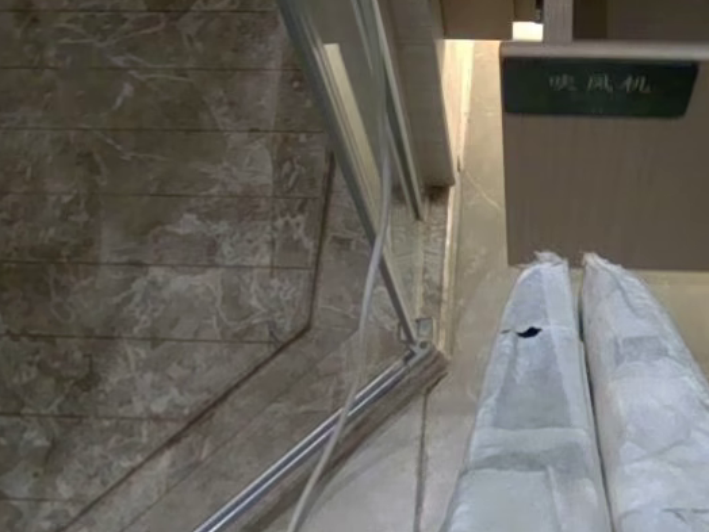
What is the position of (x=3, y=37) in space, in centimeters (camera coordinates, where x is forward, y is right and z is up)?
(109.4, -39.4, 25.6)

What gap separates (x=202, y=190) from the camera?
971mm

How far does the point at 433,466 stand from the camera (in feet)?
2.692

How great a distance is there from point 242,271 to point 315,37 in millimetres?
505

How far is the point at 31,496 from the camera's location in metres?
0.832

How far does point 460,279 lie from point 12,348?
43.8 cm

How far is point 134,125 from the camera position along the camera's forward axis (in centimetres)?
101.7

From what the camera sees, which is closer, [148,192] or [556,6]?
[556,6]

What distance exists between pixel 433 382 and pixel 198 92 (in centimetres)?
42.7

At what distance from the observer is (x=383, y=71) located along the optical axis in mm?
664

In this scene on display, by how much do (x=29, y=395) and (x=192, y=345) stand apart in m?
0.155

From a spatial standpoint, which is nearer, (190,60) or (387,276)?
(387,276)

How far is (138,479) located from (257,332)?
0.573 feet

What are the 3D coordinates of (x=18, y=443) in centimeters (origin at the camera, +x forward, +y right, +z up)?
(85.7, -30.8, -16.6)

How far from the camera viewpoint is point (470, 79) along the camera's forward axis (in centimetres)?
98.0

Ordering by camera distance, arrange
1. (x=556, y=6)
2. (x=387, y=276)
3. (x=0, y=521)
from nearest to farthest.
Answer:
(x=556, y=6)
(x=387, y=276)
(x=0, y=521)

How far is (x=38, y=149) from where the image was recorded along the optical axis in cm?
101.6

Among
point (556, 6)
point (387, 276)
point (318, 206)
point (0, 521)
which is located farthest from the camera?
point (318, 206)

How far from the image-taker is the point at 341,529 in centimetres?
80.4

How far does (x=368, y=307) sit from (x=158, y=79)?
1.249 feet

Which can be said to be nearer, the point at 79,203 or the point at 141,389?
the point at 141,389

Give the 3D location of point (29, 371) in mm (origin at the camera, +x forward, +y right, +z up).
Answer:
(890, -308, -104)

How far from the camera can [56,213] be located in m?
0.974
